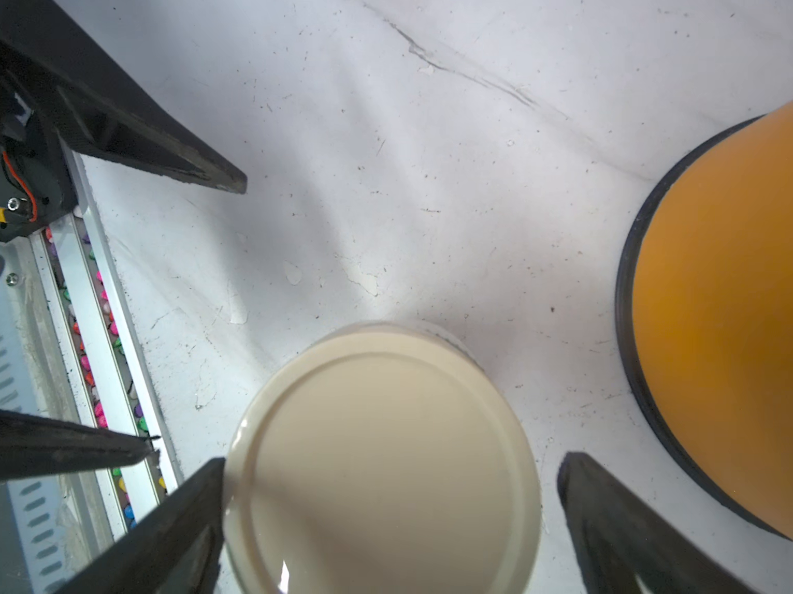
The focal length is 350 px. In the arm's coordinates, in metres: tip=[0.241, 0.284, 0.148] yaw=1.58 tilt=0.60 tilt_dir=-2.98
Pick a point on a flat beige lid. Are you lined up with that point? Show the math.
Flat beige lid: at (381, 457)
Going straight down, the gripper lands at: (395, 476)
Gap right in the image ≈ -0.003 m
Gap up in the image ≈ 0.007 m
Image right, in the arm's axes = (cos(yaw), sin(yaw)) = (cos(1.58), sin(1.58)) = (-0.009, 1.000)
Image up, in the arm's axes = (-sin(yaw), cos(yaw)) = (-1.000, -0.009)
Move = gap right × image right + gap up × image up = -0.003 × (-0.009, 1.000) + 0.007 × (-1.000, -0.009) = (-0.007, -0.003) m
Target = tip + move = (0.241, 0.284) + (-0.007, -0.003) = (0.234, 0.281) m
Distance to move = √((-0.007)² + (-0.003)²) = 0.008 m
Lined up (within 0.02 m)? 0.008 < 0.02, so yes
